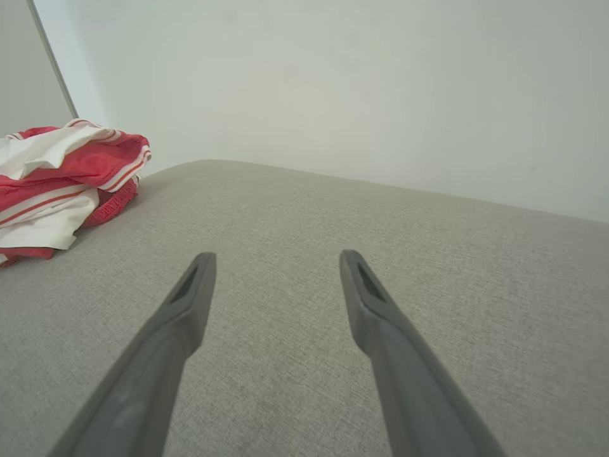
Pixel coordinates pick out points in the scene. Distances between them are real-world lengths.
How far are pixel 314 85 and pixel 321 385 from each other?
545 millimetres

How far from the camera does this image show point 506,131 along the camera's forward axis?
17.99 inches

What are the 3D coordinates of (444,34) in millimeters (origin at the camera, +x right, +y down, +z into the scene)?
(195, -270, 450)

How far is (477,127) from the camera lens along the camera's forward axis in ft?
1.559

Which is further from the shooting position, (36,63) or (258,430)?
(36,63)

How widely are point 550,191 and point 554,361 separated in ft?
1.262

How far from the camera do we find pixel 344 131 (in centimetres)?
59.2

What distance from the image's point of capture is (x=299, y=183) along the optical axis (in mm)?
436

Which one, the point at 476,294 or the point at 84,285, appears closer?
the point at 476,294

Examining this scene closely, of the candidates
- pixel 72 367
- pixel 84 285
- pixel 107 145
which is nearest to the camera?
pixel 72 367

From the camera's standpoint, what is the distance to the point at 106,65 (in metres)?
0.887

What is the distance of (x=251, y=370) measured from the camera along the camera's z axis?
0.180 metres

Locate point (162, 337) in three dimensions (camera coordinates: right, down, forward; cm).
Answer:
(-3.5, 2.7, 7.2)

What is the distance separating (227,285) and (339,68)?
456 mm

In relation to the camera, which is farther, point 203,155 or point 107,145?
point 203,155

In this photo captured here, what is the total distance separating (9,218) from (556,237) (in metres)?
0.540

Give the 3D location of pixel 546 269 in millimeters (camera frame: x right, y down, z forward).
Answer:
(181, 31, 232)

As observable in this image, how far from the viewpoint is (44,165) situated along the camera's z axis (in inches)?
12.56

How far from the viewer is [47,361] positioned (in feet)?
0.688

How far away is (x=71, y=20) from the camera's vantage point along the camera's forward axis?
34.92 inches

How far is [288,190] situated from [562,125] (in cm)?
37.1

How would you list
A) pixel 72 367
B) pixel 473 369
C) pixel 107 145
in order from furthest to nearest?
pixel 107 145
pixel 72 367
pixel 473 369

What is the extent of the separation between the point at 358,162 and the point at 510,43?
0.897 ft
